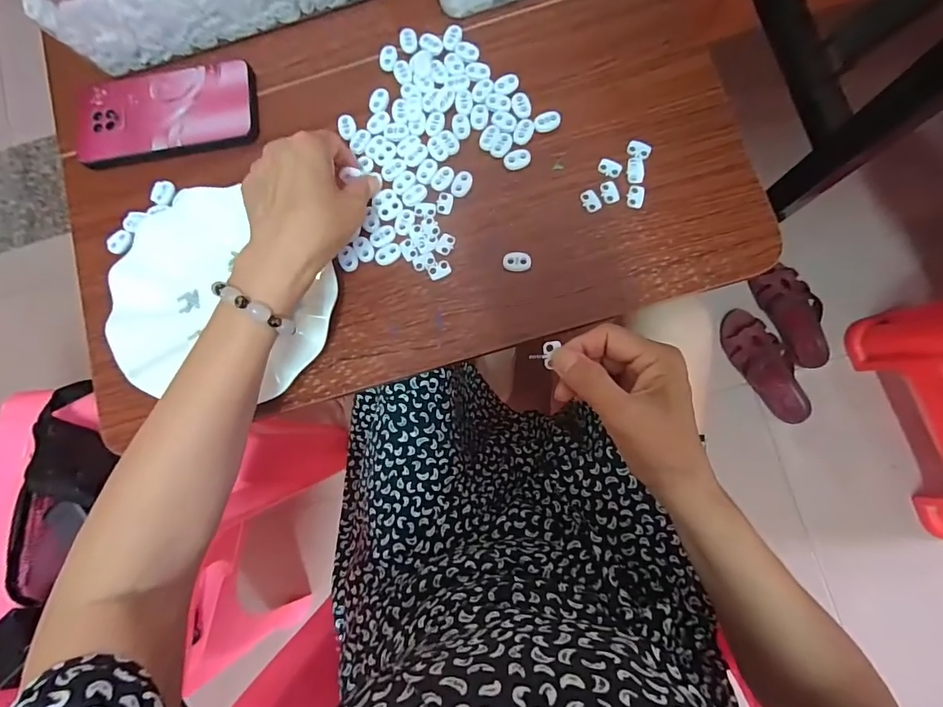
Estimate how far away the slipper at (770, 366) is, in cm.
83.5
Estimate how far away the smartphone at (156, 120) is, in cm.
41.5
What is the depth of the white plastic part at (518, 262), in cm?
38.2
